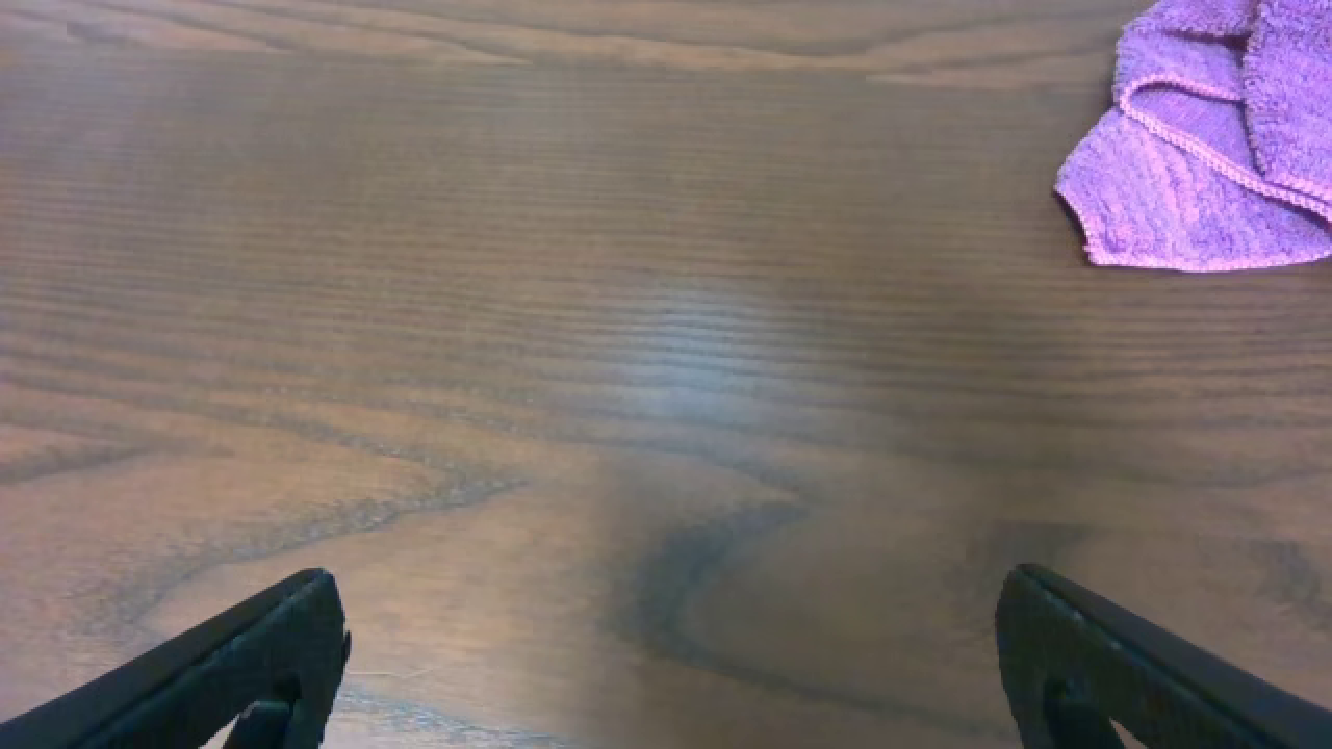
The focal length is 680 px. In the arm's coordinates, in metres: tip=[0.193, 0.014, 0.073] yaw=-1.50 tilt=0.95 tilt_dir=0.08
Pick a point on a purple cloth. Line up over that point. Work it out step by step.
Purple cloth: at (1195, 177)
Spot straight below the gripper: (665, 680)
Error right in the image ~ 0.187 m
Error up in the image ~ 0.161 m
Image right, in the arm's axes = (cos(yaw), sin(yaw)) = (cos(-1.50), sin(-1.50)) = (0.071, -0.997)
Image up, in the arm's axes = (-sin(yaw), cos(yaw)) = (0.997, 0.071)
Move = error right * image right + error up * image up = 0.187 * (0.071, -0.997) + 0.161 * (0.997, 0.071) = (0.174, -0.175) m
Target = tip + move = (0.193, 0.014) + (0.174, -0.175) = (0.367, -0.161) m
Length of the move = sqrt(0.174**2 + (-0.175)**2) = 0.247 m
Already lined up (within 0.02 m)? 0.247 >= 0.02, so no
